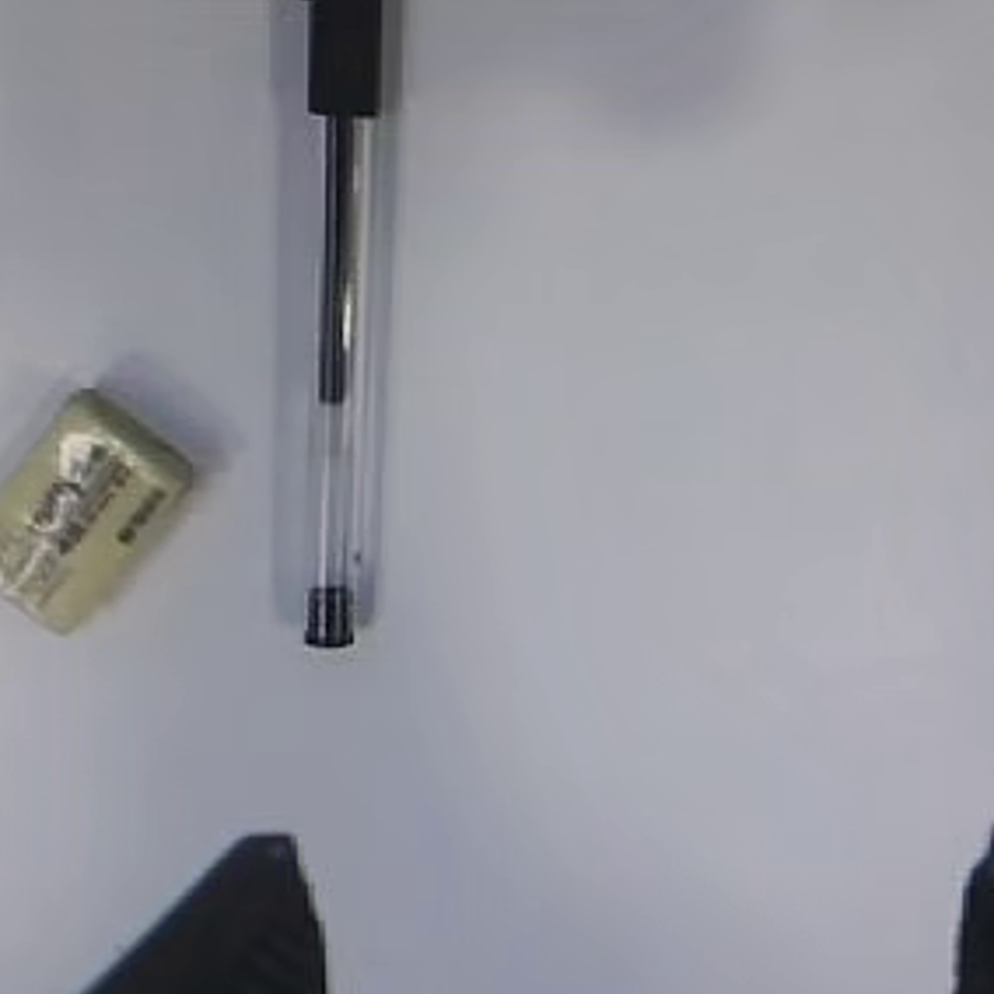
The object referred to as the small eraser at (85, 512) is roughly 3.4 cm long.
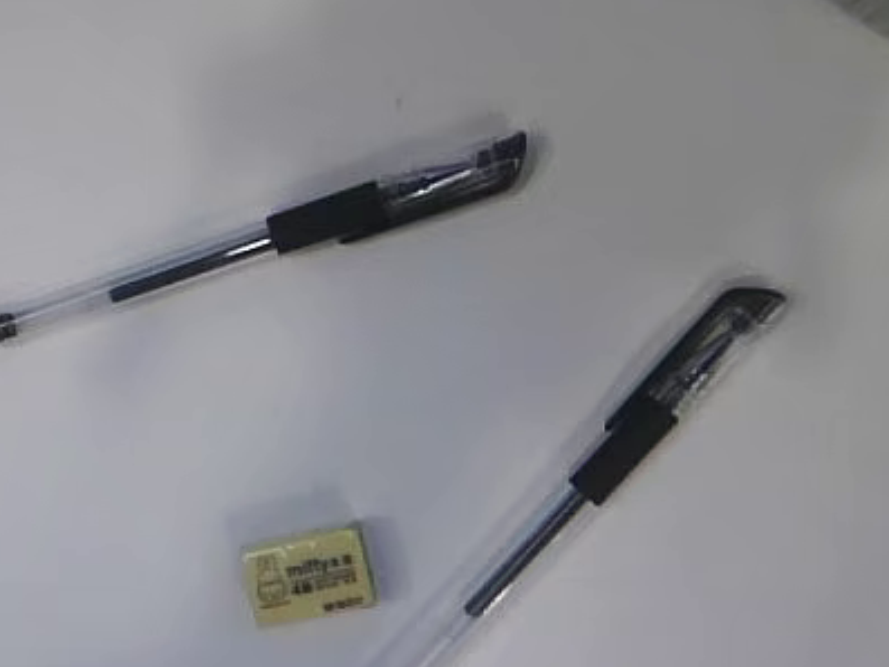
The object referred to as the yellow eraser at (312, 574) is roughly 3.3 cm long.
